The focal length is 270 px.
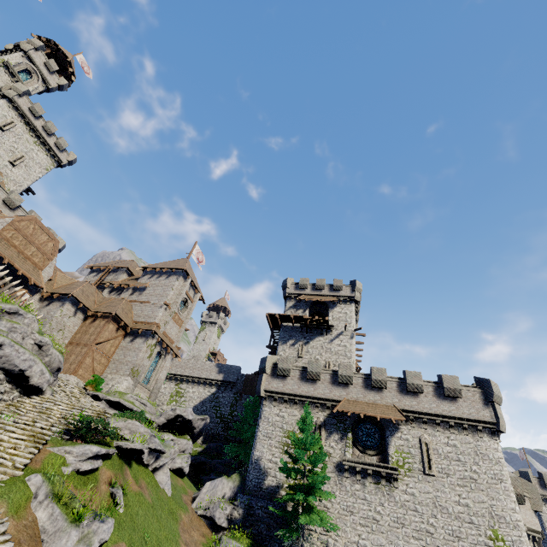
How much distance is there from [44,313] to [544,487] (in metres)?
71.7

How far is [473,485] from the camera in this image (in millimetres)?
20172

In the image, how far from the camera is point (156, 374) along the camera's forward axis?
31.2 m

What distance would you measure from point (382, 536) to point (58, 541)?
66.6 feet

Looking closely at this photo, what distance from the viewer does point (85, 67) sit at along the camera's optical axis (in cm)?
5497

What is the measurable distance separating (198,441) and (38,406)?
26.1m

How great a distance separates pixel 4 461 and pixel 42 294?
21623 mm

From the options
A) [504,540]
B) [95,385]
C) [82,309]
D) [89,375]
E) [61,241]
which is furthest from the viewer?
[61,241]

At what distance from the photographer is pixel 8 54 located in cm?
4228

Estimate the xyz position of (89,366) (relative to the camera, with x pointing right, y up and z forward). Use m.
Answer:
(-17.57, -8.85, 26.09)

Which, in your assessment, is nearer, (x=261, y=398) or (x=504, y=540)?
(x=504, y=540)

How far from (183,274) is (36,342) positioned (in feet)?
65.0

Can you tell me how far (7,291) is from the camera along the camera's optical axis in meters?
17.8

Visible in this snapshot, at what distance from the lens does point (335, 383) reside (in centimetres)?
2619

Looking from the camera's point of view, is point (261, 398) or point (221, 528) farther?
point (261, 398)

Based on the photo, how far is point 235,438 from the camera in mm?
36688

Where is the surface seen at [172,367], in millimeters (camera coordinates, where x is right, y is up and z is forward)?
(-16571, -15313, 44750)

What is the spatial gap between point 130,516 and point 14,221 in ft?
76.2

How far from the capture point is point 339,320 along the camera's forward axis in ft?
122

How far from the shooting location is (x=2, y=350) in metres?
14.8

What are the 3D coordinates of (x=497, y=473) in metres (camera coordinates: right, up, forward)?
(16.70, -14.92, 20.36)

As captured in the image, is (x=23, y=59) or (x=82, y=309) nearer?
(x=82, y=309)

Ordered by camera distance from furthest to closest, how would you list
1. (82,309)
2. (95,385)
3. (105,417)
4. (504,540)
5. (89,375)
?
(82,309) → (89,375) → (95,385) → (504,540) → (105,417)
